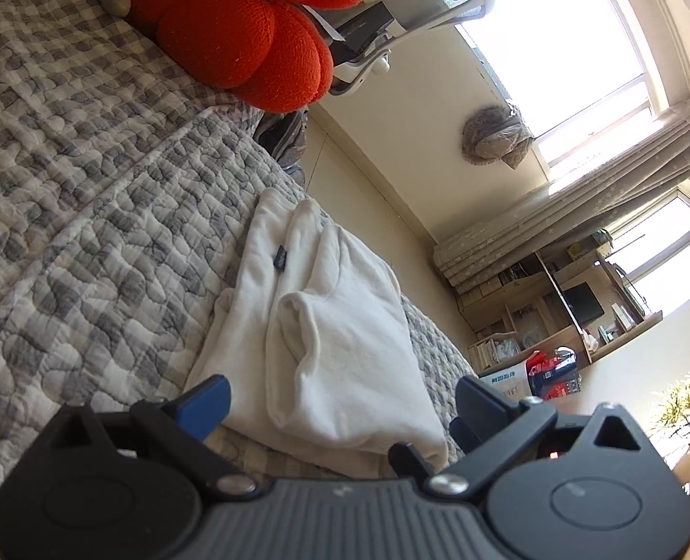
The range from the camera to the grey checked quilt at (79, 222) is 16 cm.
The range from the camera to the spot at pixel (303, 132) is 72 cm.
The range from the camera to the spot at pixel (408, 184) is 237 cm.
